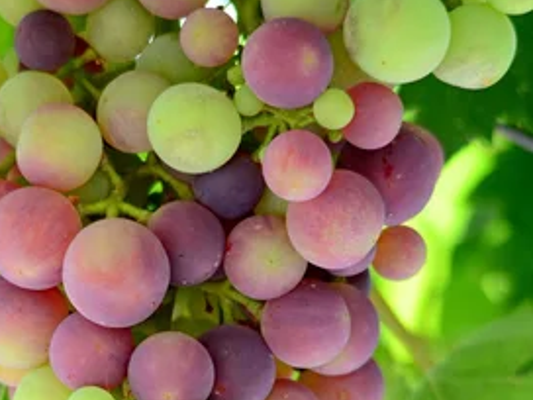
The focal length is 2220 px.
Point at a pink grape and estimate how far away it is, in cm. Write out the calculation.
Pixel: (116, 273)
Endpoints: (96, 220), (136, 324)
Size in the image = sqrt((136 - 96)**2 + (324 - 220)**2) = 111 px
Actual size ~ 1.7 cm
Distance from the camera = focal length * actual size / size in the image = 2220 * 1.7 / 111 = 34.0 cm
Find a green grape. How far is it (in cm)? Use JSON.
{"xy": [396, 30], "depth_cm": 34.5}
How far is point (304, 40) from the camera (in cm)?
34.6
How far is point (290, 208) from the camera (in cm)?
35.5
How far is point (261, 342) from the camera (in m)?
0.363
